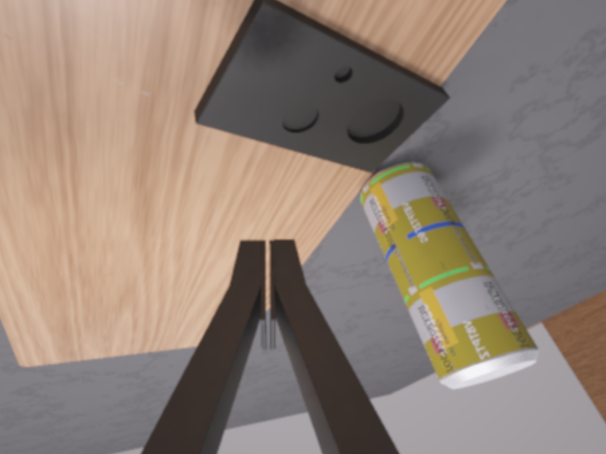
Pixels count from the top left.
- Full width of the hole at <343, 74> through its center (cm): 1 cm
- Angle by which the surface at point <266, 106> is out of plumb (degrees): 90 degrees
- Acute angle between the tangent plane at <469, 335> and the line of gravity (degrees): 0 degrees
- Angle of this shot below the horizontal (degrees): 30 degrees
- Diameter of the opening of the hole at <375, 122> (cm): 3 cm
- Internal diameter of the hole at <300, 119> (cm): 2 cm
